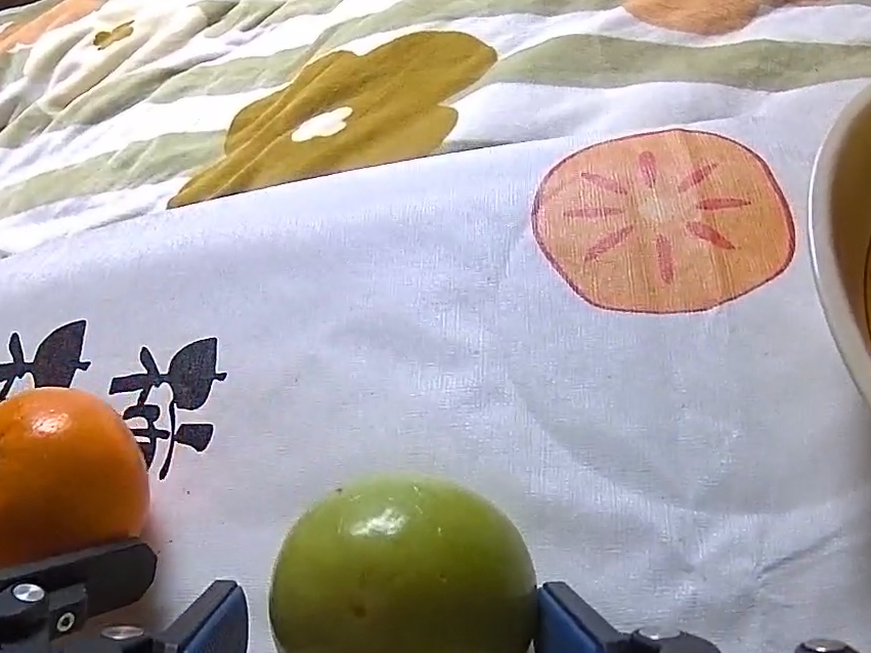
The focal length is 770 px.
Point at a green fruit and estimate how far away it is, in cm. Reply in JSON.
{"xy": [404, 611], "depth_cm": 11.8}
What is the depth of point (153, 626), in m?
0.198
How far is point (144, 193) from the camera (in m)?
0.662
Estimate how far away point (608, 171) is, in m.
0.237
